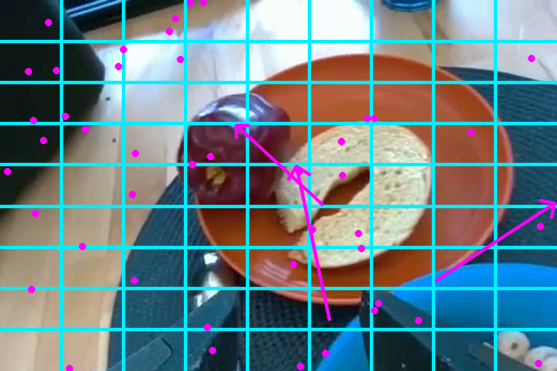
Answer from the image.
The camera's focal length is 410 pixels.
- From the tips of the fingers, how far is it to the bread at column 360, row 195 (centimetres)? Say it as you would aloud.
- Fifteen centimetres.
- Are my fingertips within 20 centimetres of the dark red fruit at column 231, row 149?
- Yes.
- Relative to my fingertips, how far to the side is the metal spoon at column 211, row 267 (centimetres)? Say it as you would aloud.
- Left by four centimetres.
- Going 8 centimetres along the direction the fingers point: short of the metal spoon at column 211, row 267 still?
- Yes.
